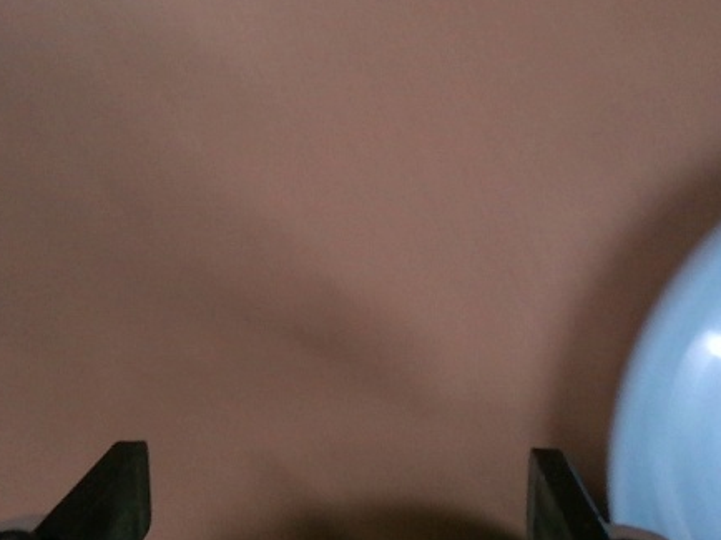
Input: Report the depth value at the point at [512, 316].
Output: It's about 20.9 centimetres away.
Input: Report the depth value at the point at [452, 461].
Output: It's about 21.6 centimetres away.
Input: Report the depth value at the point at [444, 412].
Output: It's about 21.3 centimetres away.
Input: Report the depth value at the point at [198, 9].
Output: It's about 19.4 centimetres away.
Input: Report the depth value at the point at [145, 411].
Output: It's about 21.1 centimetres away.
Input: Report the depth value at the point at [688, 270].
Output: It's about 20.6 centimetres away.
